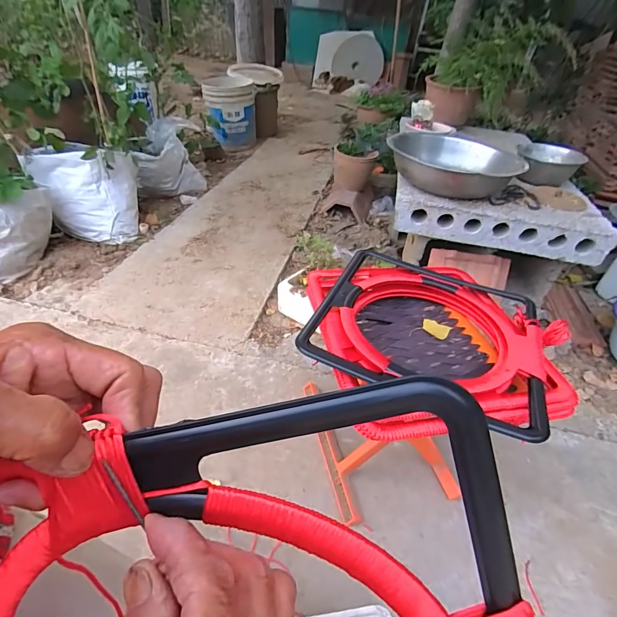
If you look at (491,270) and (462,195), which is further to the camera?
(491,270)

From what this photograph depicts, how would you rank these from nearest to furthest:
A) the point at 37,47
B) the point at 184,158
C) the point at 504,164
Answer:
the point at 504,164 → the point at 37,47 → the point at 184,158

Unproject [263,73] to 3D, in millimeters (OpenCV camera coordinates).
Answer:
(-302, -1586, 2505)

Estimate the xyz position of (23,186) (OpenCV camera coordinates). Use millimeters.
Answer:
(-909, -391, 1185)

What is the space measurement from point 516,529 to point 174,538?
80.1 cm

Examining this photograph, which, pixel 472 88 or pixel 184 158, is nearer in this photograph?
pixel 472 88

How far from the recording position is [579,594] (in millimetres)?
647

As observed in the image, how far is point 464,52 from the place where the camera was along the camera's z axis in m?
1.364

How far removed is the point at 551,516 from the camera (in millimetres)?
740

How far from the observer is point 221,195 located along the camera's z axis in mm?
1776

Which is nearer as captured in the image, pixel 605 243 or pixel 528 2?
pixel 605 243

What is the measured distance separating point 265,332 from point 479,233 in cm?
63.3

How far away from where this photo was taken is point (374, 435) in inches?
17.77

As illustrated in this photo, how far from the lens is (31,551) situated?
185 mm

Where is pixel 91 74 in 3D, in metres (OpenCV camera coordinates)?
(-0.779, -0.840, 1.333)

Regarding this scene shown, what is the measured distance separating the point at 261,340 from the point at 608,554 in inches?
34.87

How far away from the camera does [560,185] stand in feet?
3.335

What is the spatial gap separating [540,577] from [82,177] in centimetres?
168.2

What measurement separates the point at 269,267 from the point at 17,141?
978 millimetres

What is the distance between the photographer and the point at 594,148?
6.651 feet

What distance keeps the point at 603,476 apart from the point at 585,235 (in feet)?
1.760

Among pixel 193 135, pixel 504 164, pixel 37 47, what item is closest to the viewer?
pixel 504 164

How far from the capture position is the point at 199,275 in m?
1.269
